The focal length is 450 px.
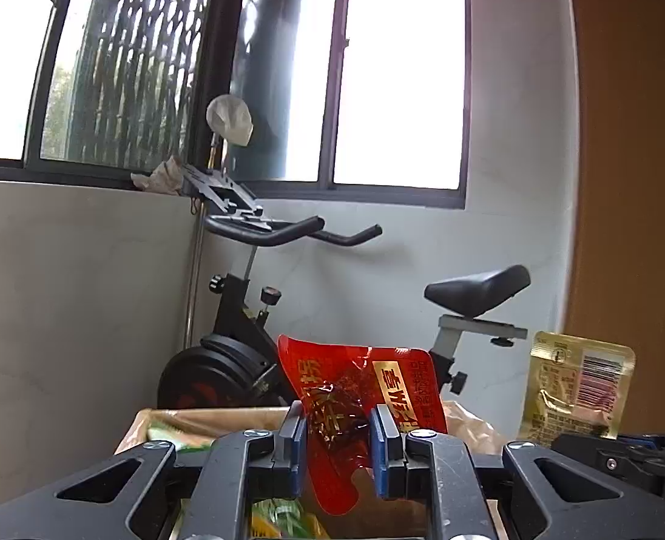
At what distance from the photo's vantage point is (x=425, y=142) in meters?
1.441

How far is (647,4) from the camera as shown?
0.524m

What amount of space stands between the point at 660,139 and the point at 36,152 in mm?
1413

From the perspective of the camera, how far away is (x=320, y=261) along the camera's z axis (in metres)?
1.415

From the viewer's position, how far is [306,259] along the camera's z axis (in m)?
1.438

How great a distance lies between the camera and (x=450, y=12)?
1392 mm

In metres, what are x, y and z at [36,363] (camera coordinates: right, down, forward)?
(-0.769, 0.223, 1.012)

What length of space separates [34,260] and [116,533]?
1184 mm

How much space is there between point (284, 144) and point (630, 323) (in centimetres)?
135.8

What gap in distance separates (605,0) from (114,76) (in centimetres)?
148.0

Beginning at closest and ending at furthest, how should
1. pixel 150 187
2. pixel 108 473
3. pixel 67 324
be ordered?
pixel 108 473 → pixel 67 324 → pixel 150 187

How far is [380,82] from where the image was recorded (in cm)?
150.8

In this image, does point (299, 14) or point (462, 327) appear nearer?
point (462, 327)

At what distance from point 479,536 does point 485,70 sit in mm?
1409

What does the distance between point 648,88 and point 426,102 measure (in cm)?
95.6

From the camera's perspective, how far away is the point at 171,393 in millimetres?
1296

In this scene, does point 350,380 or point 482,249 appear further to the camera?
point 482,249

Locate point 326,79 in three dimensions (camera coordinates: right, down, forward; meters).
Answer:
(-0.024, -0.682, 1.567)

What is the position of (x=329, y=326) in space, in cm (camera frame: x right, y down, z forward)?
(-1.0, 17.1, 140.8)

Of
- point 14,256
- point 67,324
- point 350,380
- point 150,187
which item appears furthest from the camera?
point 150,187

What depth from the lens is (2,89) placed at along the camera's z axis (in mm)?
970

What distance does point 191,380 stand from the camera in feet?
4.111
